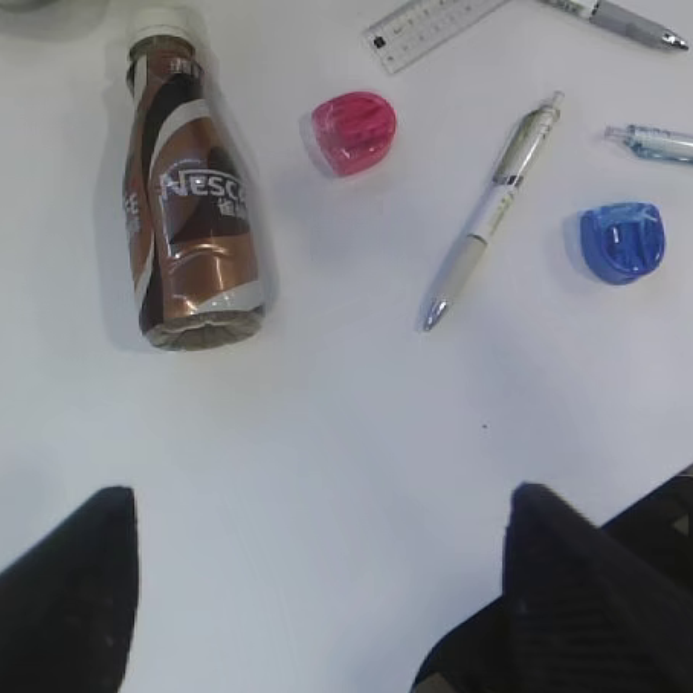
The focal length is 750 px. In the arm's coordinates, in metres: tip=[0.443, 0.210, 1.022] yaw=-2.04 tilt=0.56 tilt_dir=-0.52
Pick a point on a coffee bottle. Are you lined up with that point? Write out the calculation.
Coffee bottle: pixel (191, 244)
Where the gripper would land: (298, 504)
Gap right in the picture: about -0.049 m
Gap up in the picture: about 0.112 m
Picture right, in the arm's axes = (cos(yaw), sin(yaw)) = (cos(-2.04), sin(-2.04)) = (-0.452, -0.892)
Picture up, in the arm's axes = (-sin(yaw), cos(yaw)) = (0.892, -0.452)
Move = gap right * picture right + gap up * picture up = -0.049 * (-0.452, -0.892) + 0.112 * (0.892, -0.452) = (0.122, -0.007) m
Target = tip + move = (0.443, 0.210) + (0.122, -0.007) = (0.565, 0.203) m
Distance to move = sqrt(0.122^2 + (-0.007)^2) = 0.122 m
Lined up (within 0.02 m)? 0.122 >= 0.02, so no
